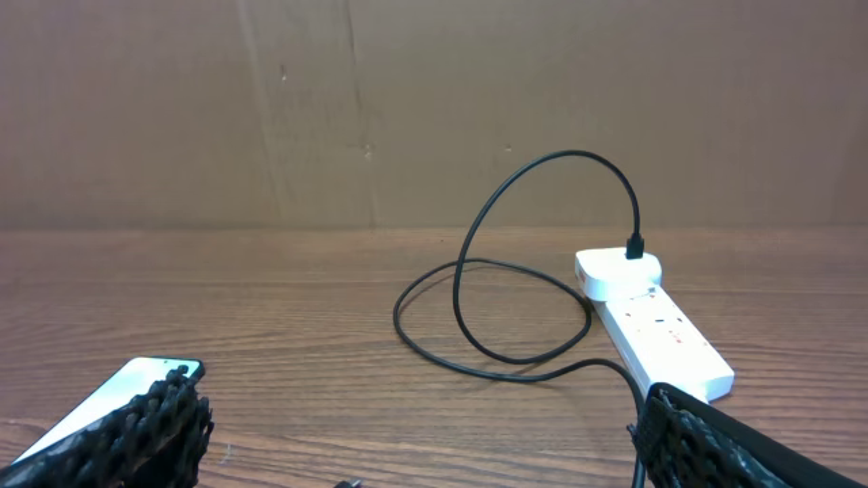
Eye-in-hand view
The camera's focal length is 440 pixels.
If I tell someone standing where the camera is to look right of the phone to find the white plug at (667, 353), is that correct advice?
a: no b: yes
b
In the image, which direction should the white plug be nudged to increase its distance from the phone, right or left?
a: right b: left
a
